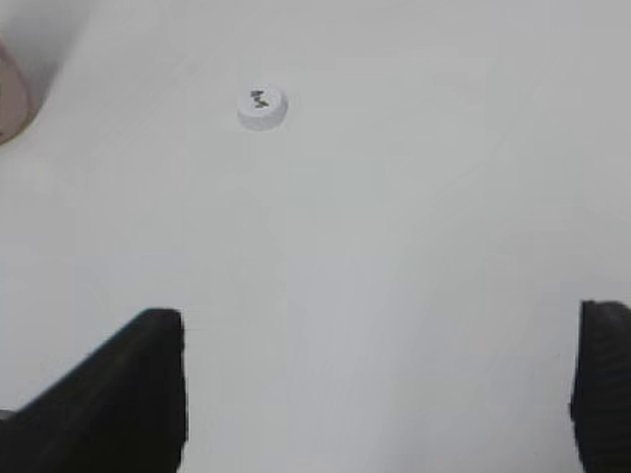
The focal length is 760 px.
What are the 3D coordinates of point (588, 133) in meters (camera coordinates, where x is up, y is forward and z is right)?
(0.061, 0.438, 0.162)

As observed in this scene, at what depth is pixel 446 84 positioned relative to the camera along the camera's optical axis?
18.59 inches

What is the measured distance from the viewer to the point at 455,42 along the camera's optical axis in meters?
0.492

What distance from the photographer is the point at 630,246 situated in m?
0.393

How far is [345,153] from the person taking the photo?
1.478ft

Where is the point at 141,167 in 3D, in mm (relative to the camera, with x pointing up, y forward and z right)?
(41, 461, -102)

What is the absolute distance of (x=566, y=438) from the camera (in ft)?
1.127

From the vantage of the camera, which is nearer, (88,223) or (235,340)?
(235,340)

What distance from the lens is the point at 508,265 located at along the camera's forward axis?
39.6cm

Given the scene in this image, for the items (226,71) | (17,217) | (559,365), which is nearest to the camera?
(559,365)

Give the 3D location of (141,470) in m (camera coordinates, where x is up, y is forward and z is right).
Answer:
(-0.031, 0.104, -0.023)

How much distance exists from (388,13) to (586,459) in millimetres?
443

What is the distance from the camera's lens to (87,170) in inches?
18.24

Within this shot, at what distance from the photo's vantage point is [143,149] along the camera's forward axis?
46.9 centimetres

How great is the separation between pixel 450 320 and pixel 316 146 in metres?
0.140

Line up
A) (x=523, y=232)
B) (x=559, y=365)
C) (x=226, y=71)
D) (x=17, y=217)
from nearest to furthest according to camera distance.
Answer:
(x=559, y=365)
(x=523, y=232)
(x=17, y=217)
(x=226, y=71)

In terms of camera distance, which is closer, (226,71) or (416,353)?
(416,353)

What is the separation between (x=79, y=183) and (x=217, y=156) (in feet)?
0.261

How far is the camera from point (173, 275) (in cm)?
41.6

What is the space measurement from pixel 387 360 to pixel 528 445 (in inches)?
3.02

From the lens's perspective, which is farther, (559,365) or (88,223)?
(88,223)

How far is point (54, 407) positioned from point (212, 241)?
0.335 metres

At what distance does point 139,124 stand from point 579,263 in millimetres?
276
